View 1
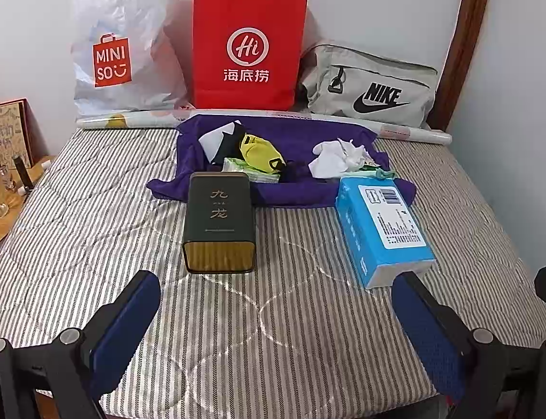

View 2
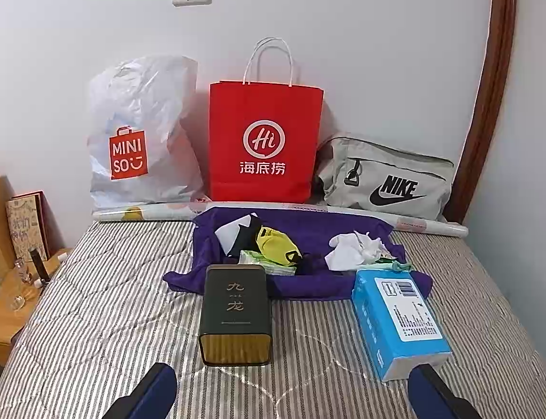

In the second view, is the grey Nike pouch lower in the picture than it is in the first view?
Yes.
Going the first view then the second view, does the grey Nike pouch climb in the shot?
No.
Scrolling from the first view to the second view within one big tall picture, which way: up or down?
Up.
